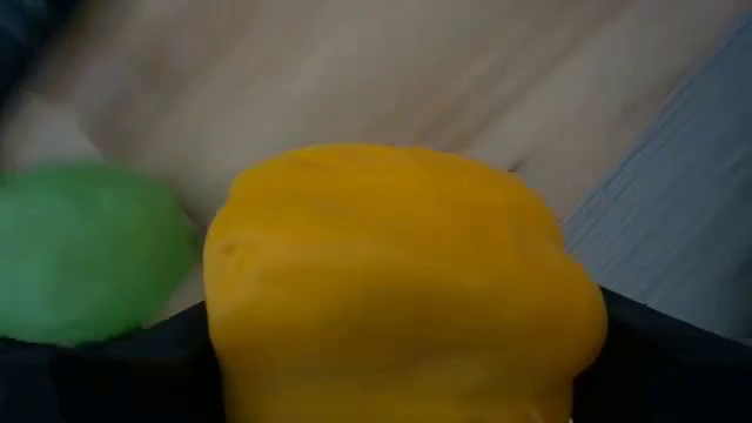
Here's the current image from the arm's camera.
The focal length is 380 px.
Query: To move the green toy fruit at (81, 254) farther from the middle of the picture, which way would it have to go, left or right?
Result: left
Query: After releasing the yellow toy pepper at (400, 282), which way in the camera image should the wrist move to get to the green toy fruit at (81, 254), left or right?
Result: left
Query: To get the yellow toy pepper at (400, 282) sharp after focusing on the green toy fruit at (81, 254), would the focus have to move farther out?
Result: no
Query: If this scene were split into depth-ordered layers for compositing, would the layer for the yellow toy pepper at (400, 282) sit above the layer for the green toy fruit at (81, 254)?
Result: yes
